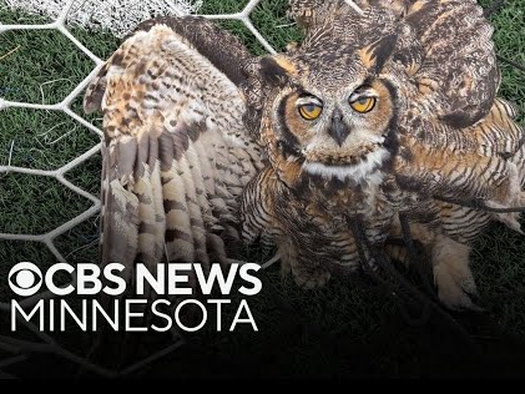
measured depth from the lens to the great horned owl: 1.4 m
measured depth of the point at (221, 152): 1.5 m
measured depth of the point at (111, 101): 1.5 m
